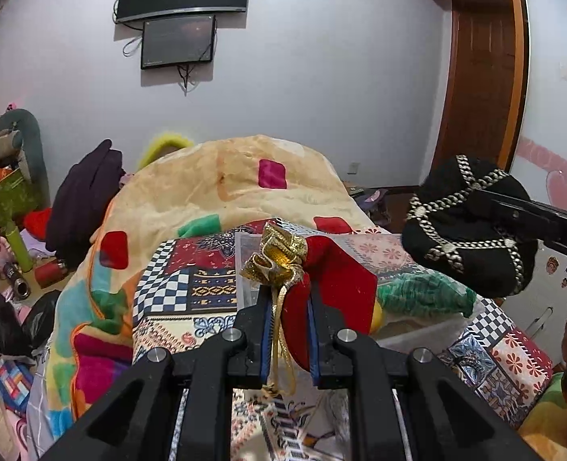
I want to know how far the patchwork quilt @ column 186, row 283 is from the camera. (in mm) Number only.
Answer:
306
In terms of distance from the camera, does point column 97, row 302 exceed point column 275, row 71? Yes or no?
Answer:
No.
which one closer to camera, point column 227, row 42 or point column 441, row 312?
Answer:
point column 441, row 312
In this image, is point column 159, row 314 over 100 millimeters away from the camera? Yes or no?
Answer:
Yes.
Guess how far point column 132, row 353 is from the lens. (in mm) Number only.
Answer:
306
